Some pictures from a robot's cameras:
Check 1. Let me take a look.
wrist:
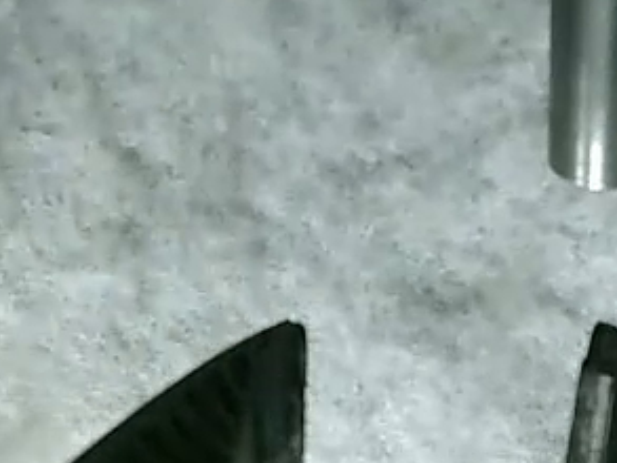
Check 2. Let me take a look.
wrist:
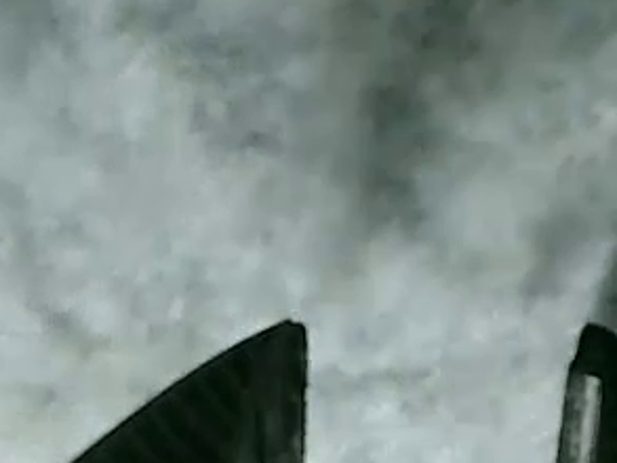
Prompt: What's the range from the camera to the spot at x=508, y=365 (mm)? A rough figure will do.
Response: ~131 millimeters

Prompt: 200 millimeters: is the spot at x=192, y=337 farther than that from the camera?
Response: Nope

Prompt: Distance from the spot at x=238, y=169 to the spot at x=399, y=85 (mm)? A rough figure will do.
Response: ~25 millimeters

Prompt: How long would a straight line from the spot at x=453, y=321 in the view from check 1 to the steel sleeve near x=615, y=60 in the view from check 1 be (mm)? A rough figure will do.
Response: ~65 millimeters

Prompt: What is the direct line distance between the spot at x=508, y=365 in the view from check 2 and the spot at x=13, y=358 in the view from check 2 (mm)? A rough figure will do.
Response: ~79 millimeters

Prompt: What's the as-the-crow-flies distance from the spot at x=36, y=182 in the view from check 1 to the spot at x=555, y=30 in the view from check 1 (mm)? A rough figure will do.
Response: ~106 millimeters

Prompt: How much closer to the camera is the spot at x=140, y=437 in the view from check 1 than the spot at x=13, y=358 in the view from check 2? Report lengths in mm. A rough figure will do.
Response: 54 millimeters

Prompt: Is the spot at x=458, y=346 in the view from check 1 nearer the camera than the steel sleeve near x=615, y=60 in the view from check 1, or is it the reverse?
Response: The steel sleeve near x=615, y=60 in the view from check 1

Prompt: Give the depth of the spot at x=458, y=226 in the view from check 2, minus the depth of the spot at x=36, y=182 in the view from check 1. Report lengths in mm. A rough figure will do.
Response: -67 millimeters

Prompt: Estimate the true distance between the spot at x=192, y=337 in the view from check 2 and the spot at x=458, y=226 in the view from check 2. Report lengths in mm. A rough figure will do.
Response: ~46 millimeters

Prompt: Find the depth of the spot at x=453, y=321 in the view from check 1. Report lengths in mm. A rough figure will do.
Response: ~176 millimeters

